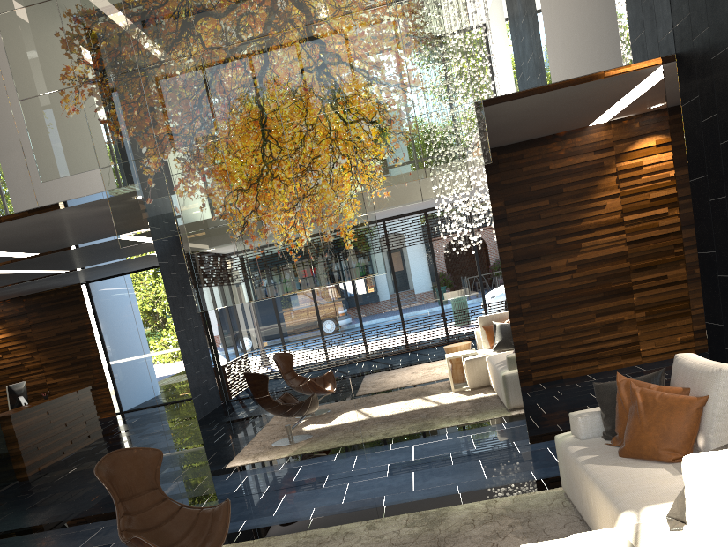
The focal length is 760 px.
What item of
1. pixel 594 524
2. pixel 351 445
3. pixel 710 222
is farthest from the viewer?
pixel 351 445

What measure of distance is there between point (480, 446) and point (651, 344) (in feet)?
12.3

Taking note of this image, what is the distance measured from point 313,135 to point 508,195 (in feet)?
13.9

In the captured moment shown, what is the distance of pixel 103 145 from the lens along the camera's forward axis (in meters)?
5.67

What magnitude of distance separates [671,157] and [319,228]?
17.4ft

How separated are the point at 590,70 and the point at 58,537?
19.2 feet

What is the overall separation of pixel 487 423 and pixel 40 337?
12.1 meters

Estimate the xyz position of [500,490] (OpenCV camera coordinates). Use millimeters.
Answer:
(974, 1524, 5244)

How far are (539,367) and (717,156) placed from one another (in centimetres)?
403

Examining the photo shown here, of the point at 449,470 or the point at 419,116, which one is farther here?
the point at 449,470

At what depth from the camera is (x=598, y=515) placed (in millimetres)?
3749

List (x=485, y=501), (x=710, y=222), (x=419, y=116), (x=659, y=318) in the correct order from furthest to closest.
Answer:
(x=659, y=318) > (x=710, y=222) > (x=419, y=116) > (x=485, y=501)

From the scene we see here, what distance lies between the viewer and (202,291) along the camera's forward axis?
18.5 feet

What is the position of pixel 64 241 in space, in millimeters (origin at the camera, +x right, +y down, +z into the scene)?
(-3498, -363, 9076)

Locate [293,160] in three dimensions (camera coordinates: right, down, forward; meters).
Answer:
(-0.50, -0.76, 5.59)

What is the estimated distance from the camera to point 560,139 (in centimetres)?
927

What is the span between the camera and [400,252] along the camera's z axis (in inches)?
254

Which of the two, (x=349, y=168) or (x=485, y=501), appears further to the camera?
(x=349, y=168)

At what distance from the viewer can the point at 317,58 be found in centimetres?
558

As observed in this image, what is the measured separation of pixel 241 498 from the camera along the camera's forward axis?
21.3 ft

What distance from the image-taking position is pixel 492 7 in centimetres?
643

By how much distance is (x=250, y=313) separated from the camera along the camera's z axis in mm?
6545

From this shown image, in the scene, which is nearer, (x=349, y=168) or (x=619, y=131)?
(x=349, y=168)
